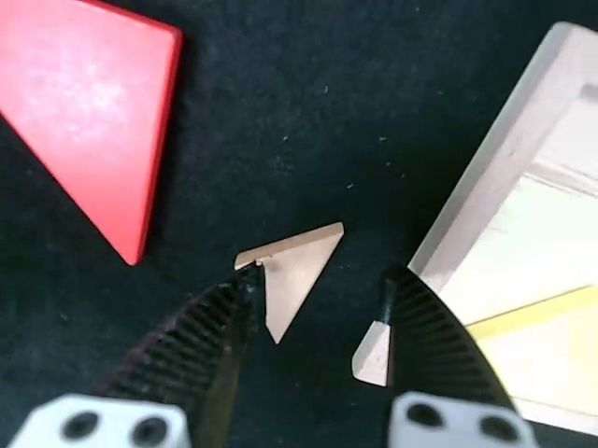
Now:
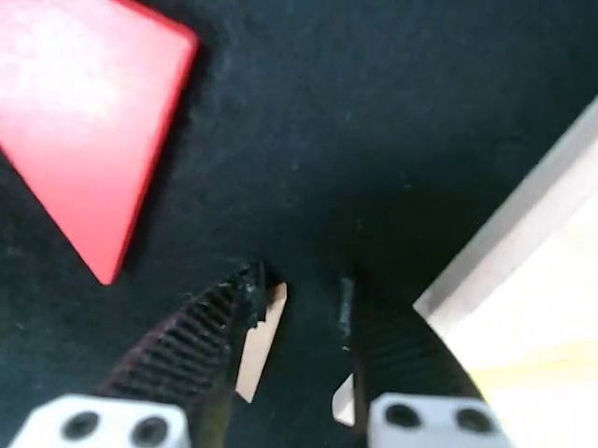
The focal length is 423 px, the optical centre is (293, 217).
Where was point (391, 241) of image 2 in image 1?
[382, 200]
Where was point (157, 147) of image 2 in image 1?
[162, 136]
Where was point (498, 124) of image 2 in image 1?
[462, 78]
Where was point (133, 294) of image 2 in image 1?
[158, 276]
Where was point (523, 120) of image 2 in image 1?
[485, 72]
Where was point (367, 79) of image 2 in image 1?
[338, 53]
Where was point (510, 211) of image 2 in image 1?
[487, 158]
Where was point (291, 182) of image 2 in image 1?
[284, 155]
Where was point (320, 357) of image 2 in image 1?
[334, 320]
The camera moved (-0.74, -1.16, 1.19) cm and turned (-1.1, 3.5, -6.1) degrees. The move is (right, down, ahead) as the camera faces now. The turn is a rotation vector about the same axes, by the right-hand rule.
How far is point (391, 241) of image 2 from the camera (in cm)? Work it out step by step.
In image 1: (382, 200)
Lens distortion: small
With the camera's turn undone = (382, 200) rotated by (1.1, -3.5, 6.1) degrees = (357, 200)
Disparity in y = 200 - 241 = -41 px
Pixels from centre = 200 - 217 = -17 px
Depth = (focal length × move down - pixels from centre × move ahead) / disparity = (423 × (-1.16) - (-17) × 1.19) / (-41) = (-490.68 - (-20.23)) / (-41) = -470.45 / (-41) = 11.5 cm
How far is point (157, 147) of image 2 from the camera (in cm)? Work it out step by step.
In image 1: (162, 136)
Lens distortion: small
With the camera's turn undone = (162, 136) rotated by (1.1, -3.5, 6.1) degrees = (143, 111)
Disparity in y = 111 - 147 = -36 px
Pixels from centre = 111 - 217 = -106 px
Depth = (focal length × move down - pixels from centre × move ahead) / disparity = (423 × (-1.16) - (-106) × 1.19) / (-36) = (-490.68 - (-126.14)) / (-36) = -364.54 / (-36) = 10.1 cm
